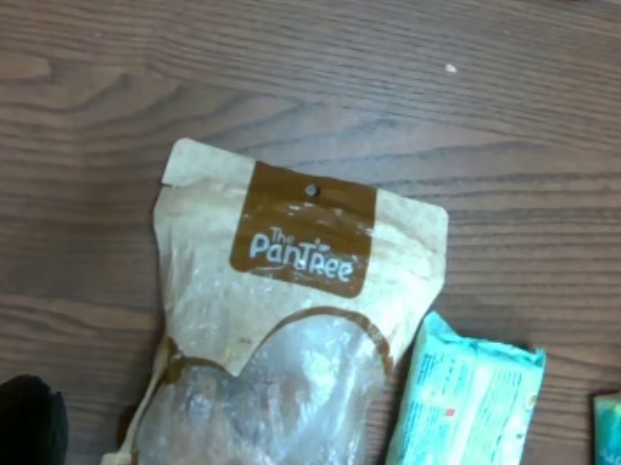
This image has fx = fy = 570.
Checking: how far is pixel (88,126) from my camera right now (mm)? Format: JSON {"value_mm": 298}
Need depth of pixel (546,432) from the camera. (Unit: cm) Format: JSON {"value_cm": 34.2}
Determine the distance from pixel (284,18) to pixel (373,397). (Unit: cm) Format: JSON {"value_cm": 21.0}
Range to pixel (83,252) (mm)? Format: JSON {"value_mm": 300}
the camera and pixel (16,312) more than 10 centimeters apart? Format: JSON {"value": true}
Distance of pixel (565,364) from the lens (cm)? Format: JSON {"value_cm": 34.2}
